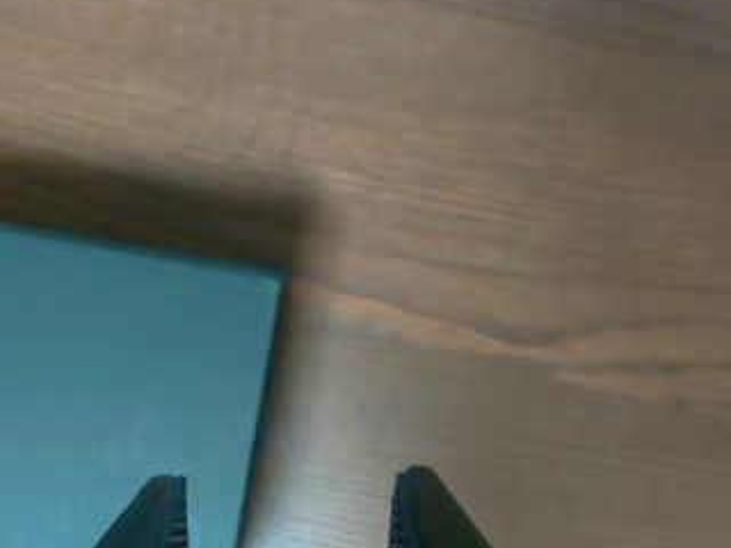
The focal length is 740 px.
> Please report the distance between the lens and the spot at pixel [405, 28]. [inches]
17.1in
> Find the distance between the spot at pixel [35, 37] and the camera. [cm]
41.7cm
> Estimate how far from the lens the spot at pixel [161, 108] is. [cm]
42.1cm
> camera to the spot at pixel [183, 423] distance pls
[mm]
334mm
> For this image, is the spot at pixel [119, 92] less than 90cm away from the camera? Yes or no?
yes
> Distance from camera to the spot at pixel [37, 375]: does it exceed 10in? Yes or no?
yes
